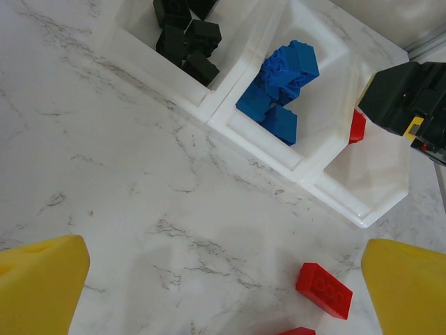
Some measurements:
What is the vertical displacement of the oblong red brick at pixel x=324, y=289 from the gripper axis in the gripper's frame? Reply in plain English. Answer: Around 18.1 cm down, I think.
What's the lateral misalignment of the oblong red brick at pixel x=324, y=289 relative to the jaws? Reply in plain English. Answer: Something like 10.5 cm to the right.
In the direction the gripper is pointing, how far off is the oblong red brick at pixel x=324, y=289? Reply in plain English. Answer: Looks like 11.9 cm.
